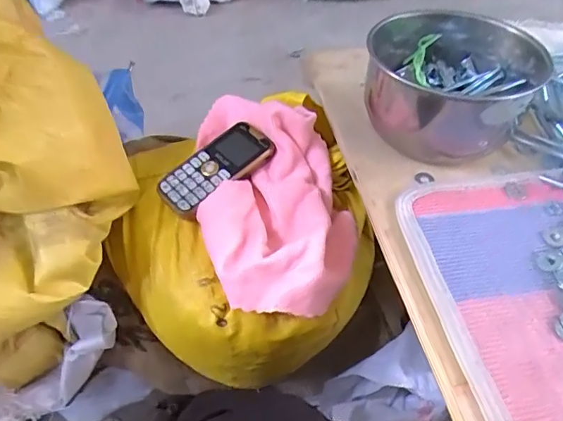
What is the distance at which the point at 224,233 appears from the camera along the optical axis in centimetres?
47.6

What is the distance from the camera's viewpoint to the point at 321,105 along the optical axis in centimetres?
59.4

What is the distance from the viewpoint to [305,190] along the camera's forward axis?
0.50 meters

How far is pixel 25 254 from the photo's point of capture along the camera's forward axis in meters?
0.44

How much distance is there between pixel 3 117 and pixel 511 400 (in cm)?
43.3

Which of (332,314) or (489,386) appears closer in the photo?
(489,386)

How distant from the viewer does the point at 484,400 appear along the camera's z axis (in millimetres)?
305

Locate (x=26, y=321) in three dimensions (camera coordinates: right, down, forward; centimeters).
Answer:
(-22.9, 10.0, 43.0)

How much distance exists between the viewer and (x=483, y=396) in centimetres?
30.6

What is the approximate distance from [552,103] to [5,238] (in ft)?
2.01

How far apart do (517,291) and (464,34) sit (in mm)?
266

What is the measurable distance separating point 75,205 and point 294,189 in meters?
0.22

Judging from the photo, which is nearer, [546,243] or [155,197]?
[546,243]

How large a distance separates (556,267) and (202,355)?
0.33m

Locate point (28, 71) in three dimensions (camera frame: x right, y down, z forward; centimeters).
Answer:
(-20.8, -11.4, 38.9)

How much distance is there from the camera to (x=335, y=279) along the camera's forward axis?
0.45m

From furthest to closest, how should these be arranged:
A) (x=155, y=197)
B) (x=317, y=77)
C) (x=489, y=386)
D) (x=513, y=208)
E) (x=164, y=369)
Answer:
1. (x=317, y=77)
2. (x=164, y=369)
3. (x=155, y=197)
4. (x=513, y=208)
5. (x=489, y=386)

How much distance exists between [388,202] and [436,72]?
19.7cm

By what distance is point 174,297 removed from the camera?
0.47m

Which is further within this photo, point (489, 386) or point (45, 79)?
point (45, 79)

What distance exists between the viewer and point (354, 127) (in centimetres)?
54.1

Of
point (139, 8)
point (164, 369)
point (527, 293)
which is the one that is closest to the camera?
point (527, 293)

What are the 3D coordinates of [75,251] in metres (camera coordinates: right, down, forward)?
(-0.186, 0.037, 0.428)
